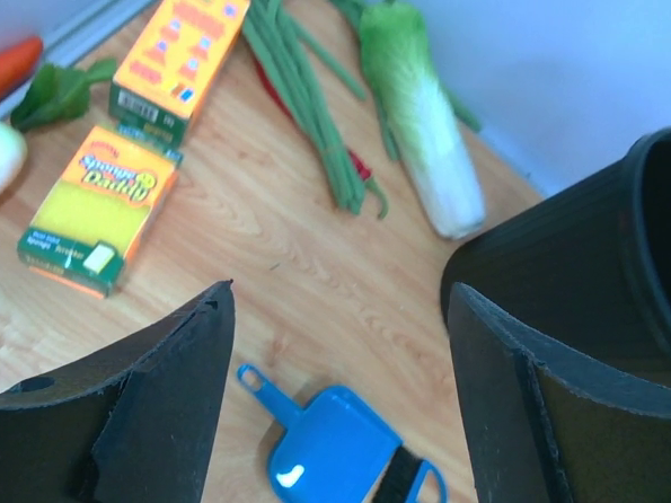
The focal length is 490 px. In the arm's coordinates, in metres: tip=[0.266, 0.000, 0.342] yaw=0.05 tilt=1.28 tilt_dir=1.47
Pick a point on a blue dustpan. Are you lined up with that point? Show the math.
Blue dustpan: at (338, 443)
Where the gripper would land if lowered straight down: (173, 374)
Gap right in the picture ≈ 0.166 m
Gap up in the picture ≈ -0.059 m
Picture right, in the arm's axes = (cos(yaw), sin(yaw)) = (cos(0.05), sin(0.05)) = (0.999, 0.050)
Picture up, in the arm's axes = (-sin(yaw), cos(yaw)) = (-0.050, 0.999)
Move = gap right · picture right + gap up · picture up = 0.166 · (0.999, 0.050) + (-0.059) · (-0.050, 0.999) = (0.169, -0.051) m
Target = tip + move = (0.266, 0.000) + (0.169, -0.051) = (0.435, -0.051) m
Distance to move = √(0.169² + (-0.051)²) = 0.177 m
Lined up (within 0.02 m)? 0.177 ≥ 0.02, so no
